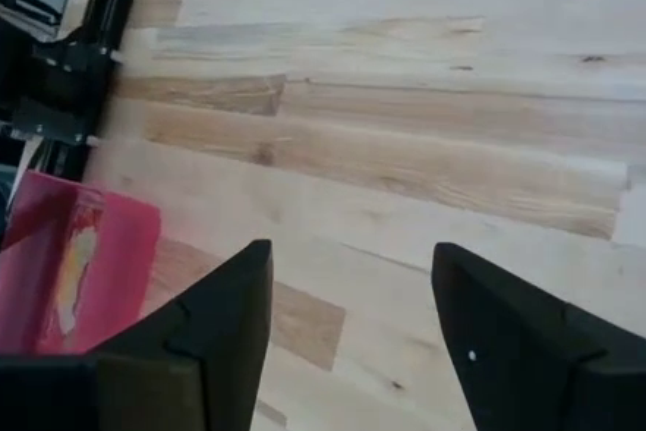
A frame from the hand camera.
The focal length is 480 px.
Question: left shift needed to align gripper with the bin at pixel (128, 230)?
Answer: Yes

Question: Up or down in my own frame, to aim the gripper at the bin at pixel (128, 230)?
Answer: Down

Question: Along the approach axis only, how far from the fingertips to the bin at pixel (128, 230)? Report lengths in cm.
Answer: 30.7 cm

